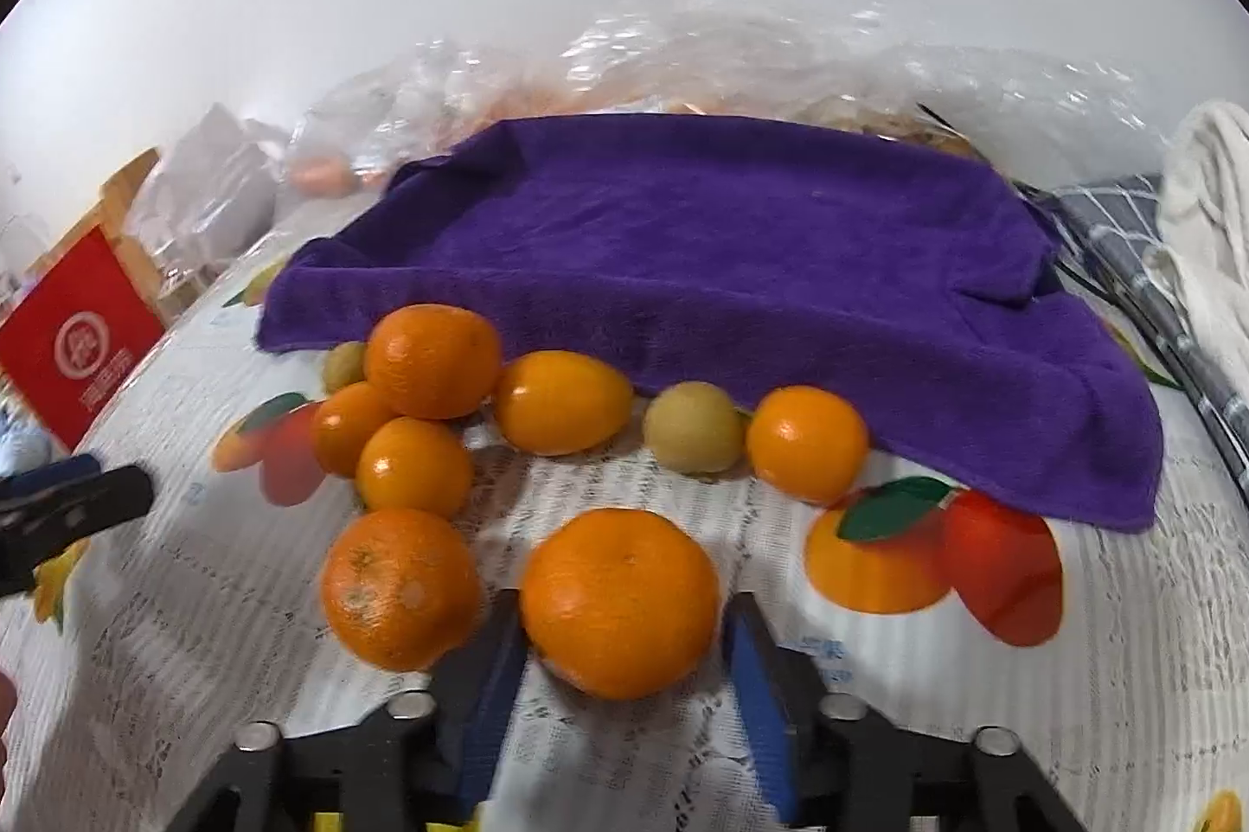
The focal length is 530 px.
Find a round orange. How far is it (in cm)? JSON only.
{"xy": [618, 592], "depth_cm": 10.1}
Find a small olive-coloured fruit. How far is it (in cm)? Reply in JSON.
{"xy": [695, 429], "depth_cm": 14.1}
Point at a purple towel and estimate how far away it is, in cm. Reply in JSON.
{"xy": [753, 257], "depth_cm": 22.0}
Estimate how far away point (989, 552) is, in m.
0.127
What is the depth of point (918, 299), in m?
0.191
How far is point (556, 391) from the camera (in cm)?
14.7
